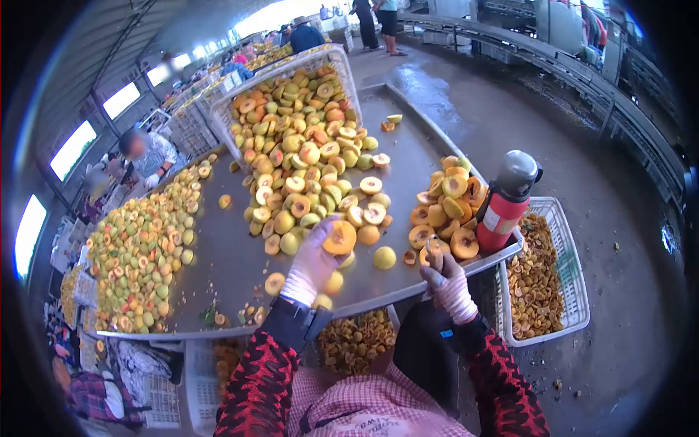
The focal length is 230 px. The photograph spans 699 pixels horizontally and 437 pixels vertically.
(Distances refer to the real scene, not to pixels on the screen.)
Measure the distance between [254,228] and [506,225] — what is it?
71.6 centimetres

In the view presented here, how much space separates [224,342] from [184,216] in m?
0.622

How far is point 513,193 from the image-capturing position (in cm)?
32.5

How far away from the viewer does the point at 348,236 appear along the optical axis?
1.334ft

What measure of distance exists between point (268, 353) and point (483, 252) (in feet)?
1.635

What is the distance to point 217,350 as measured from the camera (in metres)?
0.788

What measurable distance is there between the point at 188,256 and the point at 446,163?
0.988 metres

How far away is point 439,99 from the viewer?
5.303ft

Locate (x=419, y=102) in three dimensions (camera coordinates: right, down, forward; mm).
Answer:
(521, -1031, 1640)

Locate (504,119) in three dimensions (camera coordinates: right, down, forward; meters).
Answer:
(1.288, -0.925, 1.492)

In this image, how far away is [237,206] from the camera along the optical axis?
853 millimetres

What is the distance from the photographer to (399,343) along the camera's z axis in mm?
549

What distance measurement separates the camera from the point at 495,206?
37.5 centimetres

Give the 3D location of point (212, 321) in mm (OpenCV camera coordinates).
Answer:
(-438, 292, 530)

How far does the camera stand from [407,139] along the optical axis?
803mm

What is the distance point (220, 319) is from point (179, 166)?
1482 millimetres

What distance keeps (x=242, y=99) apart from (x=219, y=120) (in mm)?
175

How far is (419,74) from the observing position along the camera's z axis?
77.84 inches
